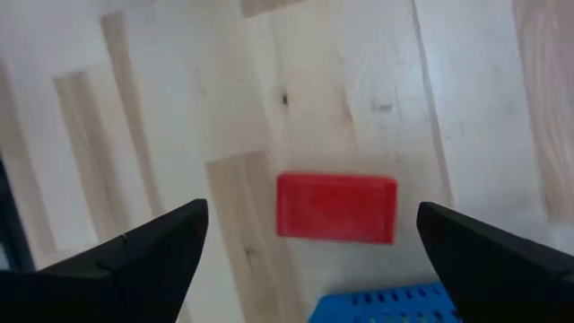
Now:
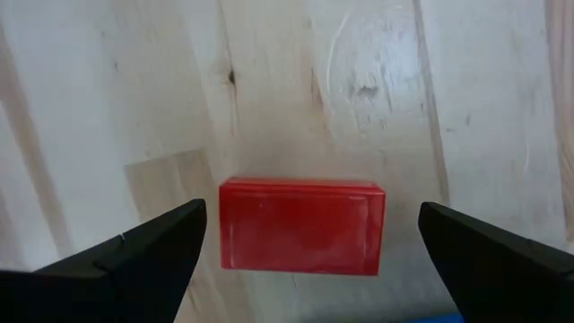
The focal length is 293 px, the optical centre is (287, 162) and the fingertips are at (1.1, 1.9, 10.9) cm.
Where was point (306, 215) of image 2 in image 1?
[338, 198]
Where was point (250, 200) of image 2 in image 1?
[297, 187]
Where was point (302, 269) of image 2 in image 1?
[335, 238]
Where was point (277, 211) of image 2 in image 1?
[317, 195]
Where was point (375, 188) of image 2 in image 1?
[390, 180]
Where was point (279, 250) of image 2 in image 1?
[318, 223]
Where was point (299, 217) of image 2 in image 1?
[332, 200]
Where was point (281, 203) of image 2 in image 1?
[320, 189]
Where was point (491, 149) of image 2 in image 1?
[482, 151]
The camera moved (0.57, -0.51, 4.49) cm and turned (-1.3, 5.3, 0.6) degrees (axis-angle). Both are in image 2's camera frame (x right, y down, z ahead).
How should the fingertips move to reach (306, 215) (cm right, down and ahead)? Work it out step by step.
Same point in image 1: (338, 198)
Lens distortion: small
With the camera's turn undone = (338, 198) rotated by (1.3, -5.3, -0.6) degrees = (311, 190)
Disparity in y = 190 - 215 = -25 px
Pixels from centre = 190 - 162 = 28 px
Depth = (focal length * move down - pixels from centre * move ahead) / disparity = (293 * (-0.51) - 28 * 4.49) / (-25) = (-149.43 - 125.72) / (-25) = -275.15 / (-25) = 11.0 cm
Right of the camera = (x - centre x) * depth / focal length = (306 - 287) * 11.0 / 293 = 0.7 cm
Down from the camera = (y - centre y) * depth / focal length = (215 - 162) * 11.0 / 293 = 2.0 cm
Offset = (right, down, depth) - fingertips = (0.7, 2.0, 11.0) - (1.1, 1.9, 10.9) = (-0.4, 0.1, 0.1) cm
Between the fingers? yes
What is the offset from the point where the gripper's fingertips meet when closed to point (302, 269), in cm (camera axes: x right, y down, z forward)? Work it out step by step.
Same point in image 1: (335, 238)
Lens distortion: small
With the camera's turn undone = (335, 238) rotated by (1.3, -5.3, -0.6) degrees = (308, 230)
Disparity in y = 230 - 269 = -39 px
Pixels from centre = 230 - 162 = 68 px
Depth = (focal length * move down - pixels from centre * move ahead) / disparity = (293 * (-0.51) - 68 * 4.49) / (-39) = (-149.43 - 305.32) / (-39) = -454.75 / (-39) = 11.7 cm
Right of the camera = (x - centre x) * depth / focal length = (302 - 287) * 11.7 / 293 = 0.6 cm
Down from the camera = (y - centre y) * depth / focal length = (269 - 162) * 11.7 / 293 = 4.3 cm
Offset = (right, down, depth) - fingertips = (0.6, 4.3, 11.7) - (1.1, 1.9, 10.9) = (-0.5, 2.4, 0.8) cm
Between the fingers? no
